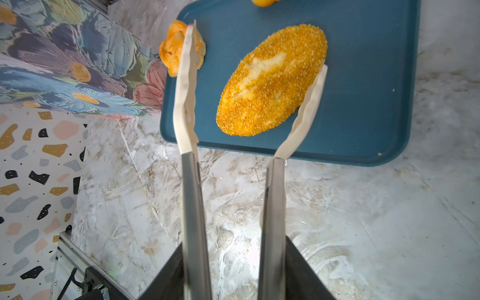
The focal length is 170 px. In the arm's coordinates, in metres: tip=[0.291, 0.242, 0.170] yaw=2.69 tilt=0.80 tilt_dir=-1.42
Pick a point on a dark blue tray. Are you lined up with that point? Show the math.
Dark blue tray: pixel (359, 132)
Where the gripper would land if lowered straight down: (234, 244)
Gap right in the image ≈ 0.082 m
Gap up in the image ≈ 0.083 m
Image right, in the arm's axes = (cos(yaw), sin(yaw)) = (cos(2.69), sin(2.69)) = (-0.900, 0.436)
Image up, in the arm's axes = (-sin(yaw), cos(yaw)) = (-0.436, -0.900)
Move = gap right * image right + gap up * image up = 0.082 * (-0.900, 0.436) + 0.083 * (-0.436, -0.900) = (-0.110, -0.039) m
Target = tip + move = (0.291, 0.242) + (-0.110, -0.039) = (0.181, 0.203) m
Length of the move = sqrt((-0.110)^2 + (-0.039)^2) = 0.117 m
Lined up (within 0.02 m)? 0.117 >= 0.02, so no
